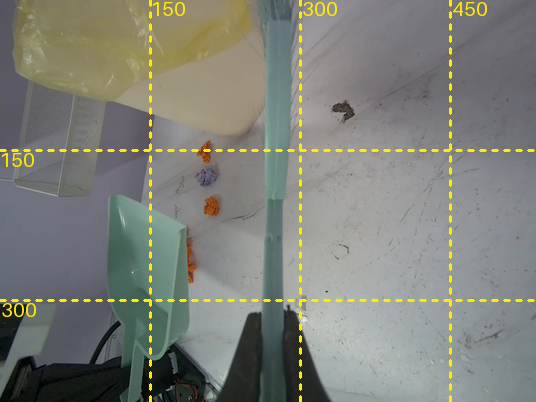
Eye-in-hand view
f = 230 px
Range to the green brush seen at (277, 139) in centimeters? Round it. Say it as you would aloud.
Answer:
Nine centimetres.
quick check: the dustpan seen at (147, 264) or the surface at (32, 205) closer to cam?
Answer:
The dustpan seen at (147, 264).
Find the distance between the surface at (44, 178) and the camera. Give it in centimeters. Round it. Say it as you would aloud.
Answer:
Forty-seven centimetres.
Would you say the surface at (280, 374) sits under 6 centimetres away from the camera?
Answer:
No.
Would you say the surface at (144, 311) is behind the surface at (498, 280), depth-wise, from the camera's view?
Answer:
Yes.
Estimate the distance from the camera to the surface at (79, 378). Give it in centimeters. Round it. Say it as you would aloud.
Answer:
Twenty-three centimetres.
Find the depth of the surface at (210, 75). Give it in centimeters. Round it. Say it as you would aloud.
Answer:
Twenty-seven centimetres.
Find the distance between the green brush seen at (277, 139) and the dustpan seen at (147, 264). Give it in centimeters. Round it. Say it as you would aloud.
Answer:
Twenty-four centimetres.
